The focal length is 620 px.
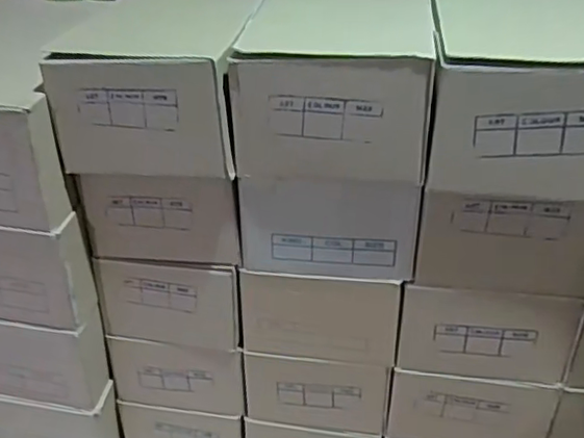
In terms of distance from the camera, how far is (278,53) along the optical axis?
1.426 ft

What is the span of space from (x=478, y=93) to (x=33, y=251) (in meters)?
0.370

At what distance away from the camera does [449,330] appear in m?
0.562

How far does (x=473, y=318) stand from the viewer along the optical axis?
55.5cm

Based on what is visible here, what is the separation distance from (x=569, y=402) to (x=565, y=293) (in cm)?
12.2

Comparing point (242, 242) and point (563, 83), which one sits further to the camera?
point (242, 242)

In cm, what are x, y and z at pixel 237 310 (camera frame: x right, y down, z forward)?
(-5.1, 8.5, 58.1)

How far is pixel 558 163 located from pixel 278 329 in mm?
274

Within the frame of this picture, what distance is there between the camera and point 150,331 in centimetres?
60.0

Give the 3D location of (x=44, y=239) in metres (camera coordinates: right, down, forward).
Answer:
(-0.208, 0.018, 0.502)

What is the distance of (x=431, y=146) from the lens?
0.458 m

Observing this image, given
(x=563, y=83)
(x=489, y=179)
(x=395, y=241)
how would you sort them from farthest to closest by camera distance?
(x=395, y=241) > (x=489, y=179) > (x=563, y=83)

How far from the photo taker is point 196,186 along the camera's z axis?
0.508m

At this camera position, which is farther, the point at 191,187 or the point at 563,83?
the point at 191,187

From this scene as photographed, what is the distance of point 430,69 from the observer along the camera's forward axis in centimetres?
42.7

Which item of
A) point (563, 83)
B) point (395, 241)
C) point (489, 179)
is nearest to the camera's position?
point (563, 83)

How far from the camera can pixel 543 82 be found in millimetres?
424

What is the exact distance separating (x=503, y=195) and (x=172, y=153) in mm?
246

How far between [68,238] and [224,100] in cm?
18.9

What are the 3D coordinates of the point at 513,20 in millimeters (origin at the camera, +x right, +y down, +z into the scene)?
(159, -145, 482)

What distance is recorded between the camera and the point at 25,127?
442 millimetres

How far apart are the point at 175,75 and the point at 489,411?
0.420 meters

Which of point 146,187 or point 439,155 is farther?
point 146,187
